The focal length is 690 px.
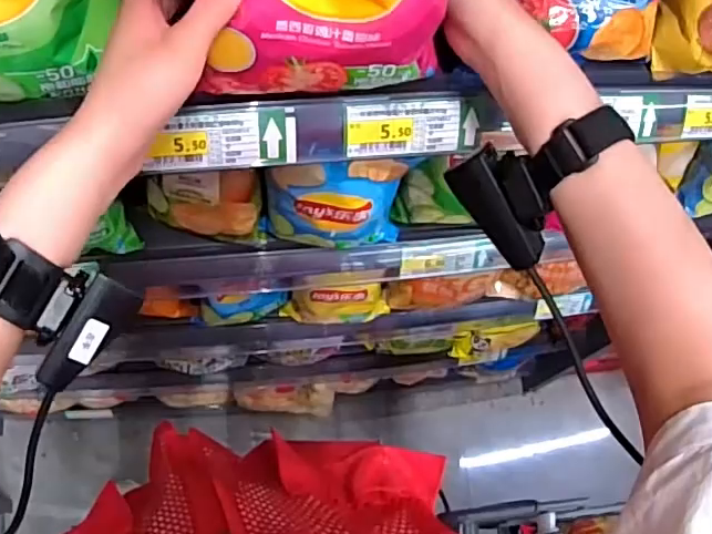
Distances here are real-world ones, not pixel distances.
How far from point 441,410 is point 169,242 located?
3.388 feet

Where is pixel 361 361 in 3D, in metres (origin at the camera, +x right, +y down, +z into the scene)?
(0.012, 0.162, 1.168)

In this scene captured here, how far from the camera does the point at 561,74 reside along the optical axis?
0.35 meters

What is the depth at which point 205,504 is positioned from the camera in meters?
0.41

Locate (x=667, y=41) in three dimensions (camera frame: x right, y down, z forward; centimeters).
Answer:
(23.5, -15.5, 44.4)

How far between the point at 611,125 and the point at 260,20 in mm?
197

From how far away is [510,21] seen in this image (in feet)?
1.17

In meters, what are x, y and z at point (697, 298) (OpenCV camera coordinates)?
(0.168, 0.018, 0.303)

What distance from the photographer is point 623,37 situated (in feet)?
1.33

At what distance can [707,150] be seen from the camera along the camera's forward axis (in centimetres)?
69.8

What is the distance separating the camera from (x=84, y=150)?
295mm

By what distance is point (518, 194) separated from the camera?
35.6cm

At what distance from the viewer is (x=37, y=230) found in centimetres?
29.1

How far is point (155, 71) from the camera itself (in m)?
0.30
